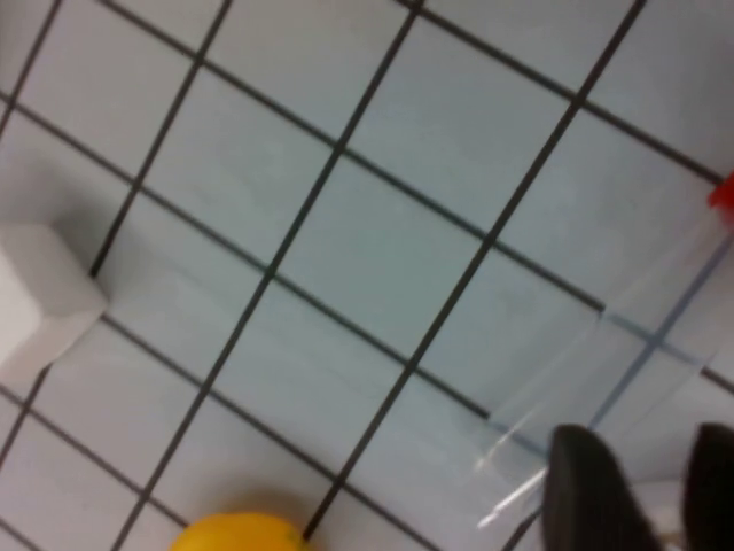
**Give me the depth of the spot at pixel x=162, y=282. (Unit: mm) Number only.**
228

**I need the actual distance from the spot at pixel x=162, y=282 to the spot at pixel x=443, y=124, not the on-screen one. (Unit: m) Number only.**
0.103

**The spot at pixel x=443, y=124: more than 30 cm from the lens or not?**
No.

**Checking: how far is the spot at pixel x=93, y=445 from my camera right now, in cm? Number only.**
24.1

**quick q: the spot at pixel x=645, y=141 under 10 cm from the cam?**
No.

